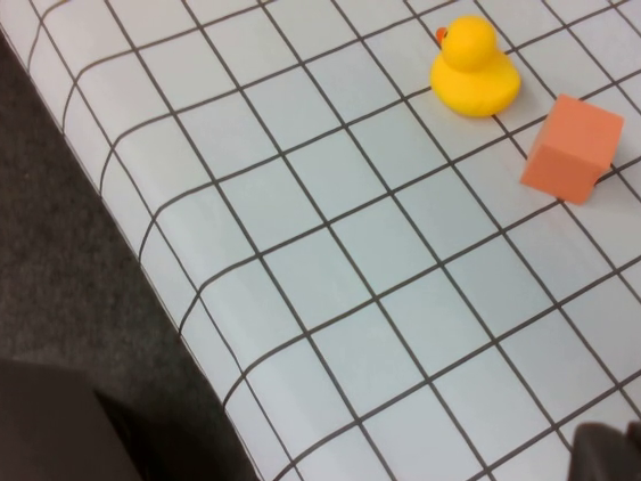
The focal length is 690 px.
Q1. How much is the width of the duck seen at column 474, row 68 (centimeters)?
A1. 4.2 centimeters or so.

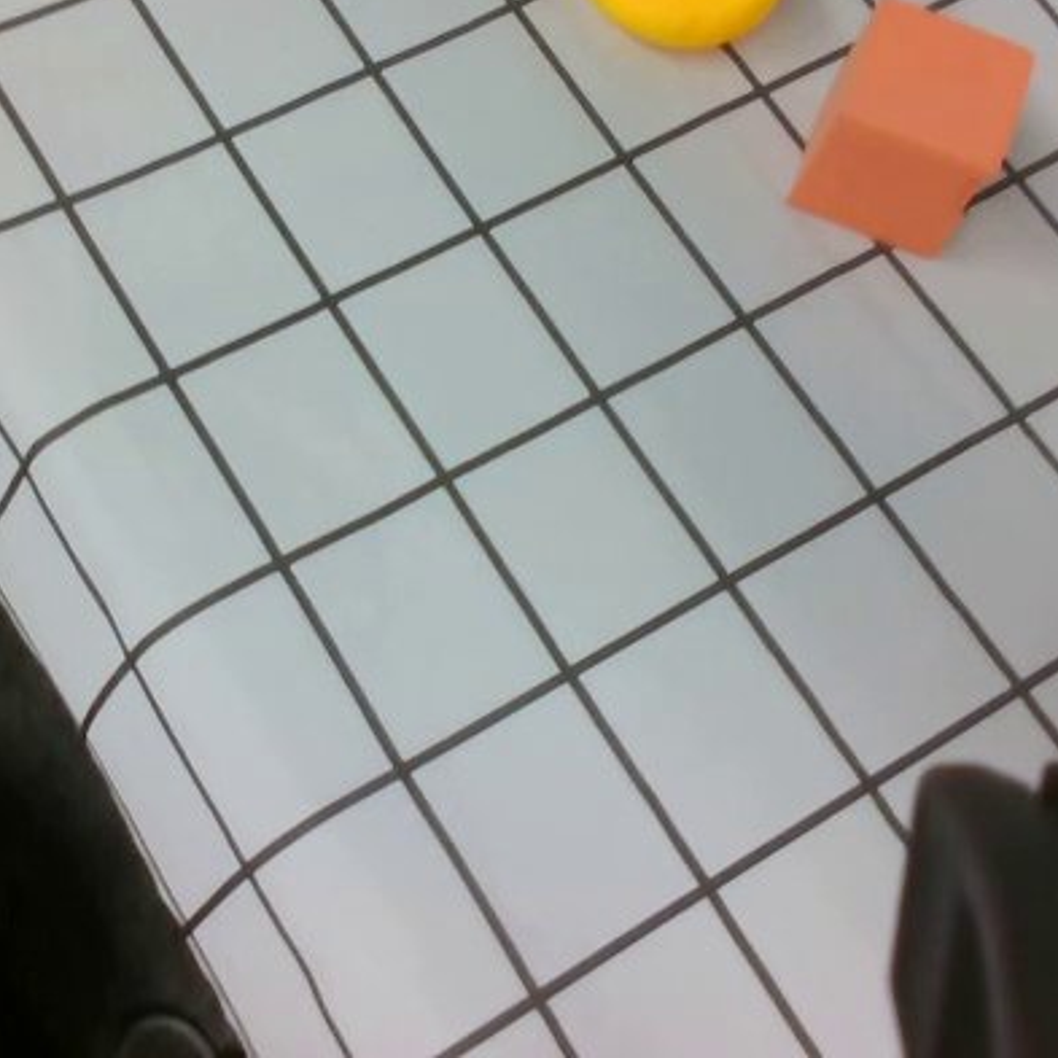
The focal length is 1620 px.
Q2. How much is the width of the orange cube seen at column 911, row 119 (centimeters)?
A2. 3.9 centimeters or so.

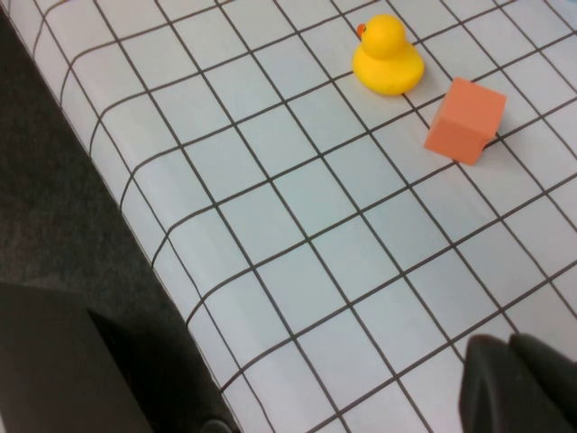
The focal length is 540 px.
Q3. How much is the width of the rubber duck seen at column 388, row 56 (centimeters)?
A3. 4.2 centimeters or so.

